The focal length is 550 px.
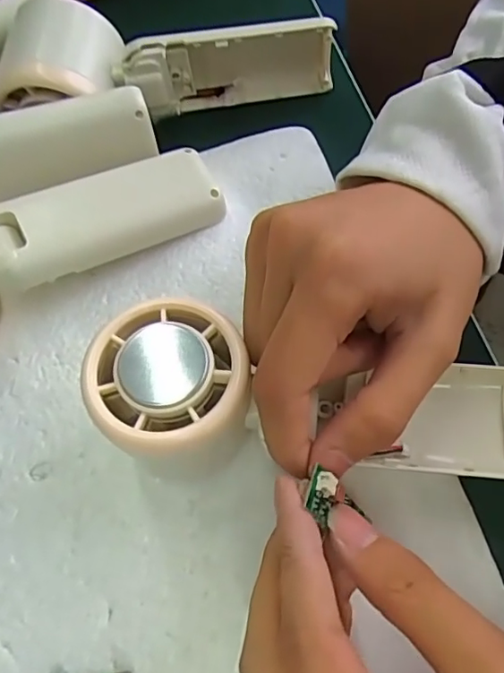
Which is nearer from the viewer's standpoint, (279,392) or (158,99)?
(279,392)

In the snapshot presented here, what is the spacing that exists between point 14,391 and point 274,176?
157 millimetres

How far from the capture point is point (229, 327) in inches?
7.80

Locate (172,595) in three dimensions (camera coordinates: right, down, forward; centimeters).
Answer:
(-3.0, 10.0, 21.8)

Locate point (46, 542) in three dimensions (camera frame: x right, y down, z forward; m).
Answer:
(-0.081, 0.082, 0.231)

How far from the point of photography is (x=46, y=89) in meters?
0.261

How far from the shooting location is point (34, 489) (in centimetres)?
23.9

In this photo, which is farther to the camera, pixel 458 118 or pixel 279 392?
pixel 458 118

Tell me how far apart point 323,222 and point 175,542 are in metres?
0.139

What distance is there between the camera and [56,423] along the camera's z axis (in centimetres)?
24.8

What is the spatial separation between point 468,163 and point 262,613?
0.565 feet

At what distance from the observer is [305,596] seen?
15.3 cm

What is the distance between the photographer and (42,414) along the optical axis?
25.0 cm

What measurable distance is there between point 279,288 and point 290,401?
1.50 inches

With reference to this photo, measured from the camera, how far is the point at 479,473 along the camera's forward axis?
0.625ft

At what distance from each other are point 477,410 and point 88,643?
17.2cm

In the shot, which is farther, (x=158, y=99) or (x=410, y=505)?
(x=158, y=99)

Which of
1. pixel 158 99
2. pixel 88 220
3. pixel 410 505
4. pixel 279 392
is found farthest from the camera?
pixel 158 99

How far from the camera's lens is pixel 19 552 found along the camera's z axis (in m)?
0.231

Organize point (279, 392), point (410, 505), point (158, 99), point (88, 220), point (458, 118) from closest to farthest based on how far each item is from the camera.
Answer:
point (279, 392)
point (458, 118)
point (410, 505)
point (88, 220)
point (158, 99)

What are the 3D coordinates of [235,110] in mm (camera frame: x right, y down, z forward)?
(-8, -125, 307)

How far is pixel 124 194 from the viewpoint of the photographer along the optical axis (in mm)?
263

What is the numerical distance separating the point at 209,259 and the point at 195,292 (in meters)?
0.018
